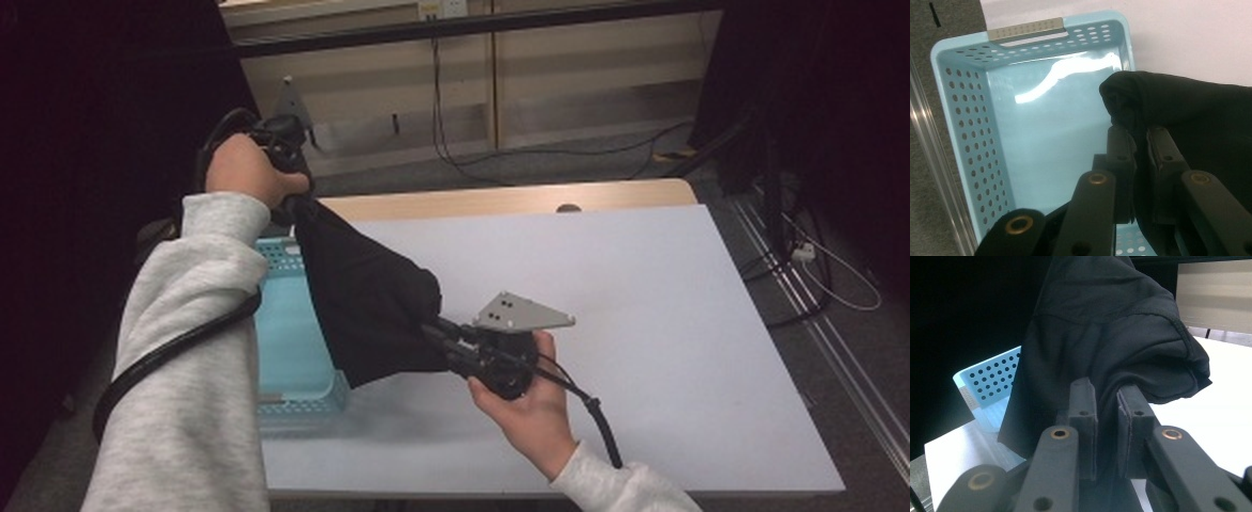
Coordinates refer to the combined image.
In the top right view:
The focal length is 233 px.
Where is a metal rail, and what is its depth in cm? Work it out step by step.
Pixel: (927, 133)
Endpoints: (915, 132), (935, 125)
Size in pixels = sqrt((935 - 915)**2 + (132 - 125)**2) = 21 px
Physical size ~ 8.6 cm
Distance = focal length * physical size / size in pixels = 233 * 8.6 / 21 = 95.4 cm
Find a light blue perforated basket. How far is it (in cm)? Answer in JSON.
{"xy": [1046, 117], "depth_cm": 32.6}
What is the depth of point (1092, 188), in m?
0.067
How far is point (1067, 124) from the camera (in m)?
0.327
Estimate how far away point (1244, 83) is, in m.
0.328
